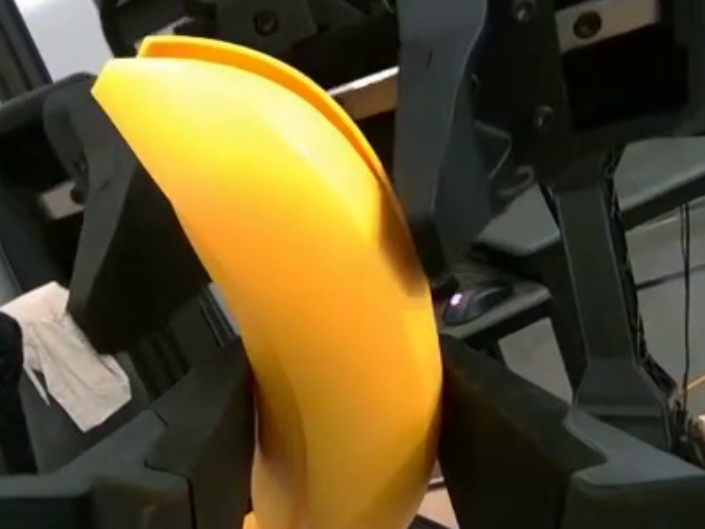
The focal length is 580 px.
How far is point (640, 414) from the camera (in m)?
0.433
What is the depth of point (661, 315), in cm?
237.8
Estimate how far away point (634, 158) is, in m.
1.103
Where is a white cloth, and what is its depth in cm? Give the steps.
Location: (82, 375)
Edge pixels: (21, 297), (105, 416)
Size in pixels = √((105 - 21)² + (416 - 297)²) = 146 px
Real size ≈ 43.0 cm
Depth = focal length · real size / size in pixels = 580 · 43.0 / 146 = 170.8 cm
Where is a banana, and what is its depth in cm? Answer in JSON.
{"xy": [253, 151], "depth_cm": 7.9}
